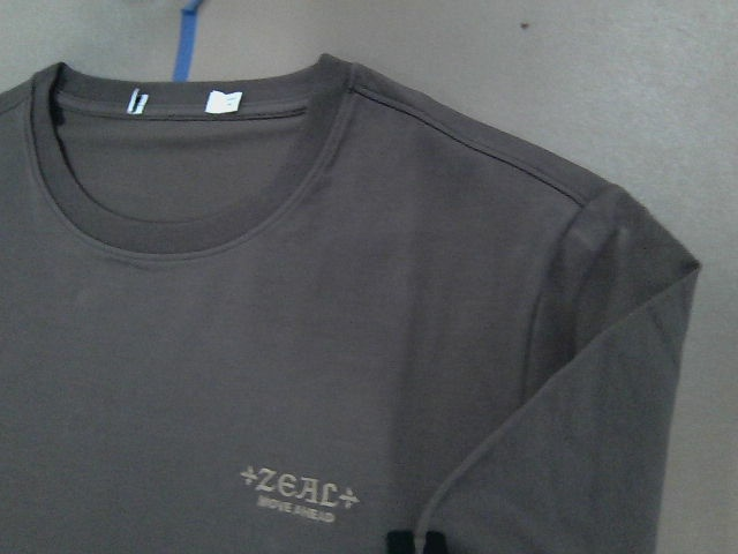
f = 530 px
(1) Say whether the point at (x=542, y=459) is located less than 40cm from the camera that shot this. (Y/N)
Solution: Y.
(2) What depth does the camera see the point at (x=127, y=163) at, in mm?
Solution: The point at (x=127, y=163) sits about 297mm away.
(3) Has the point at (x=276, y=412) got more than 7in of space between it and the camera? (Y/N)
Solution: Y.
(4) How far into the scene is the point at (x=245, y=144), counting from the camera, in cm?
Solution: It's about 28.0cm away.
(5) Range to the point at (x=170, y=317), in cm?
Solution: 27.0cm, roughly.
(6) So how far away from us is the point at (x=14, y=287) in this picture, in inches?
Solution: 11.7in or so.
